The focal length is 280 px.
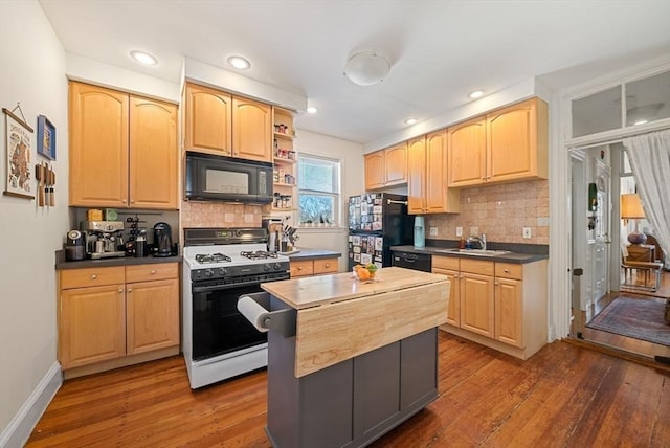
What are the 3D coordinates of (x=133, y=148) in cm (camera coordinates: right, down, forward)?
(-191, -72, 265)

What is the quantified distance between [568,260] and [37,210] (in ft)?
15.1

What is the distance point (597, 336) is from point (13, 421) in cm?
478

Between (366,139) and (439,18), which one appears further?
(366,139)

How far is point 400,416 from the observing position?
1.66 m

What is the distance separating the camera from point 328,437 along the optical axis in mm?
1372

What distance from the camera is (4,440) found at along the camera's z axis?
4.63ft

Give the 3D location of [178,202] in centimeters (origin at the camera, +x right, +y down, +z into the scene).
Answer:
(-160, -22, 285)

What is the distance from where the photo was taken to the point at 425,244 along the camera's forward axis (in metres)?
4.11

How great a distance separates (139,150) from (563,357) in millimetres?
4473

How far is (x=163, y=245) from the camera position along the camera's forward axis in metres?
2.70

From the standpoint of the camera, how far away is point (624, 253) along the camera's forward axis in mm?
5660

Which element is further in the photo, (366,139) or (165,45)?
(366,139)

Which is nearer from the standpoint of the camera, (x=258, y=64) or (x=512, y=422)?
(x=512, y=422)

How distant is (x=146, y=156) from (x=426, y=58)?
274cm

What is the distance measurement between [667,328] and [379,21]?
4.44 m

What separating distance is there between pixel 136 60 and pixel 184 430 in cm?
291

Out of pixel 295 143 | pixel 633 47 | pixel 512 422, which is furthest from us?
pixel 295 143

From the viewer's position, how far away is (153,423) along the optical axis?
1760 millimetres

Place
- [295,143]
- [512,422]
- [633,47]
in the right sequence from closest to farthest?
[512,422], [633,47], [295,143]

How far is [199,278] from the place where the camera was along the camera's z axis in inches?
83.4

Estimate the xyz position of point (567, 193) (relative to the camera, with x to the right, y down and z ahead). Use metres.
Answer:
(2.42, -0.32, 2.90)

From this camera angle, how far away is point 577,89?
280 cm
